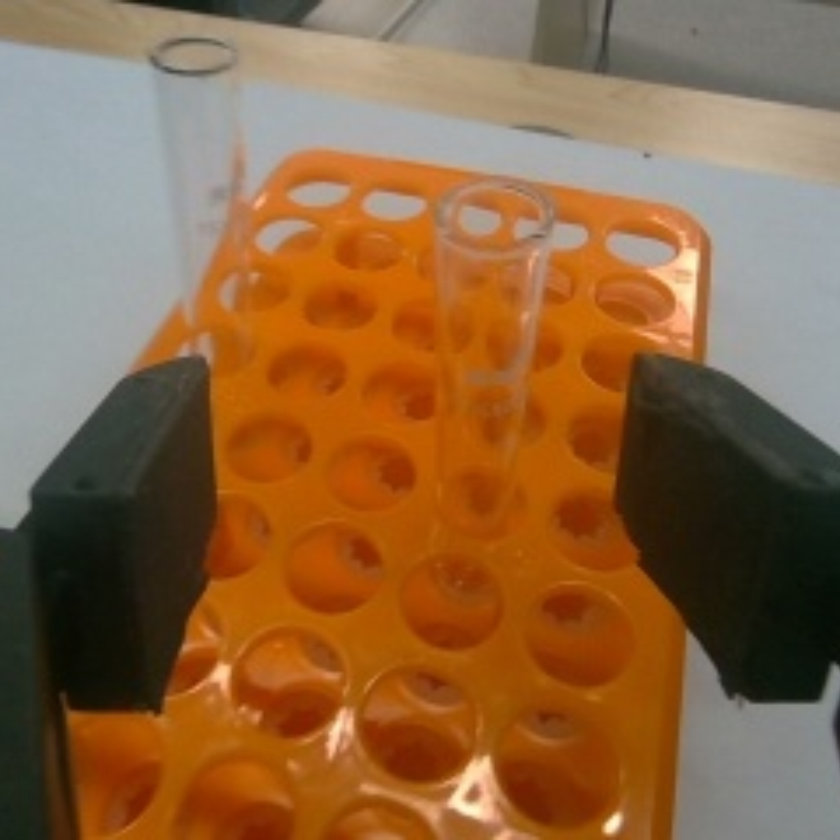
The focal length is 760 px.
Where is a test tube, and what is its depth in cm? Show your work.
Position in the image: (495, 215)
Edge pixels: (439, 358), (530, 358)
Apparent size = 530 - 439 = 91 px
Actual size ~ 1.3 cm
Distance from the camera = focal length * actual size / apparent size = 760 * 1.3 / 91 = 10.9 cm
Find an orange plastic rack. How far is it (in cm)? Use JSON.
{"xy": [421, 691], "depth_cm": 12.9}
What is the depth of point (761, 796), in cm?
16.0
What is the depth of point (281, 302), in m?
0.188
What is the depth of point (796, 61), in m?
1.727
